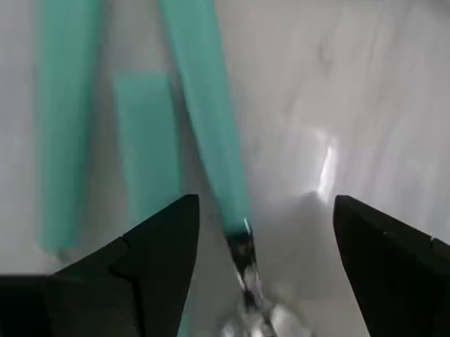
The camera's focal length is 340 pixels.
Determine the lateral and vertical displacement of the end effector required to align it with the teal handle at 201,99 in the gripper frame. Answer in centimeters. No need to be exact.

left 2 cm, up 3 cm

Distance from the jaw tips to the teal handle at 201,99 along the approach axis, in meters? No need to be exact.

around 0.02 m

